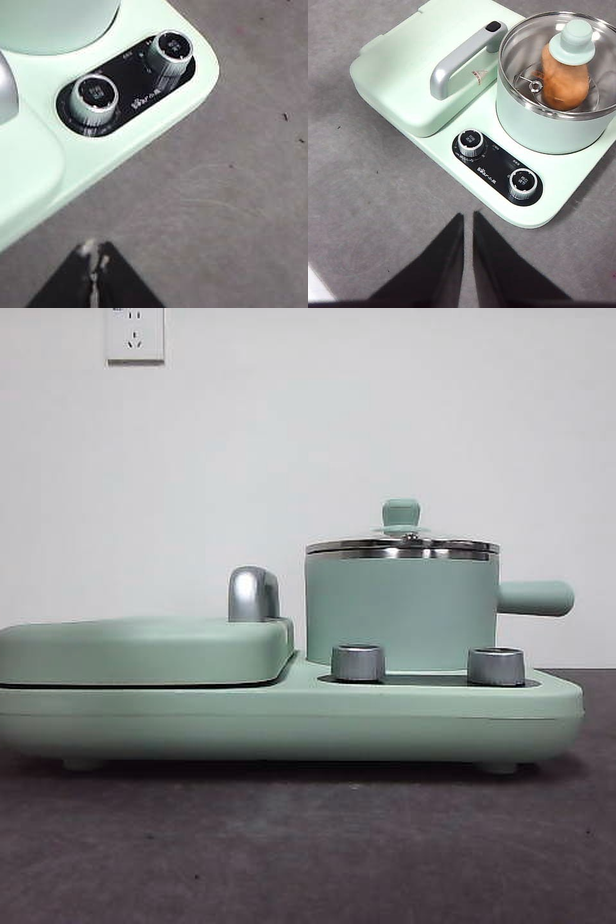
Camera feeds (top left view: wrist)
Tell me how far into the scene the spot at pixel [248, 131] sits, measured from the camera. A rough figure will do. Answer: 51 cm
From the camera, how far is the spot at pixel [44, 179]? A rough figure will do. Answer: 32 cm
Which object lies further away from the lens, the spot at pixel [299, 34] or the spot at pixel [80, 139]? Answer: The spot at pixel [299, 34]
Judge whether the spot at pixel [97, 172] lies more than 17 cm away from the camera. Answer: Yes
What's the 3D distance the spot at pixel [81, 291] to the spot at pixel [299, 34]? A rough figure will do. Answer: 55 cm
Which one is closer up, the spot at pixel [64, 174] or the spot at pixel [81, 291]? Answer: The spot at pixel [81, 291]
